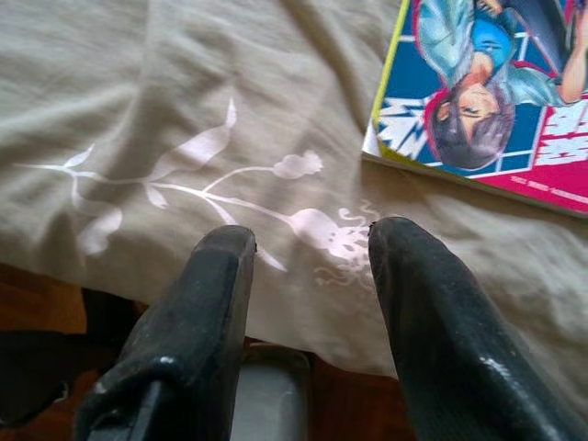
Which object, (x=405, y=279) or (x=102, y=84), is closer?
(x=405, y=279)

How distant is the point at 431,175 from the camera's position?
216 millimetres

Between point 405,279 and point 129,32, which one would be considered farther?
point 129,32

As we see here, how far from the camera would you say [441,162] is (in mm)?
211

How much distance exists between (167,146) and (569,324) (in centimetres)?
26.2

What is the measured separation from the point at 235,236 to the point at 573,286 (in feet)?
0.733

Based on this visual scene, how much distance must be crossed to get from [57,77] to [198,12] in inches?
3.79

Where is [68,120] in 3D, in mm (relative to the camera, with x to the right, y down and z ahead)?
(-136, -59, 224)

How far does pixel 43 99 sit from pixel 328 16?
183 millimetres

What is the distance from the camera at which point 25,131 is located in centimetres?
22.4

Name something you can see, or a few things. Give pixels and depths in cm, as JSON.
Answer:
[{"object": "bed sheet", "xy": [184, 110], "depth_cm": 21.9}, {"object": "comic book", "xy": [496, 83], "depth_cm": 21.6}]

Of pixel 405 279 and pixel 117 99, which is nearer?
pixel 405 279

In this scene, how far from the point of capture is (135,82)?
0.732ft

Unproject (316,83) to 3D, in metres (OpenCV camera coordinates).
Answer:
(0.017, -0.083, 0.226)

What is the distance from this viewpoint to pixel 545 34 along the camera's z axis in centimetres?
21.8

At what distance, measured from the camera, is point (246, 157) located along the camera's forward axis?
220 mm

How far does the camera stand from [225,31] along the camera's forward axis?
8.73 inches

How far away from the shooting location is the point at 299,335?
235 mm
